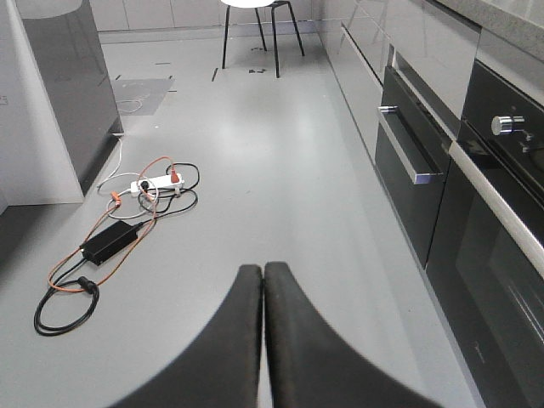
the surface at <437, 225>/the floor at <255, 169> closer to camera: the surface at <437, 225>
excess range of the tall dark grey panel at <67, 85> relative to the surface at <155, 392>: 1.61 m
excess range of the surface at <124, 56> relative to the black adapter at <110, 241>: 2.02 m
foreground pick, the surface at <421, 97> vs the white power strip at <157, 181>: the surface at <421, 97>
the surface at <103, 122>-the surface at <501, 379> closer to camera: the surface at <501, 379>
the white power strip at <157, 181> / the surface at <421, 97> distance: 1.11 m
